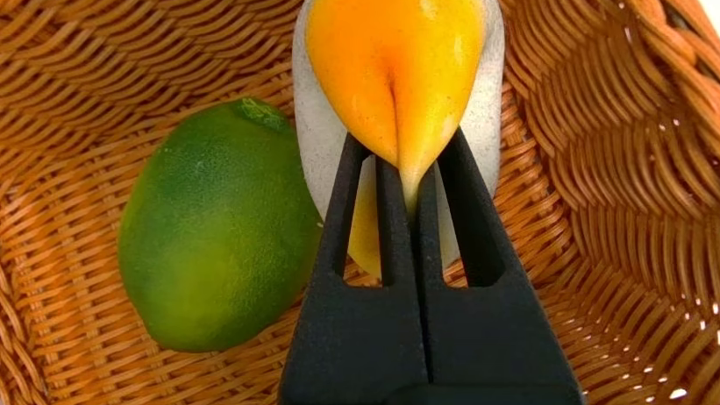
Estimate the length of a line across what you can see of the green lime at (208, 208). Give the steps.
Physical size ~ 7.2 cm
Edges: (183, 119), (247, 340)
Apparent size = sqrt((247 - 183)**2 + (340 - 119)**2) = 230 px
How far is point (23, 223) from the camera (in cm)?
24.5
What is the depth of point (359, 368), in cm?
6.1
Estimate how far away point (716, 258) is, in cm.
13.7
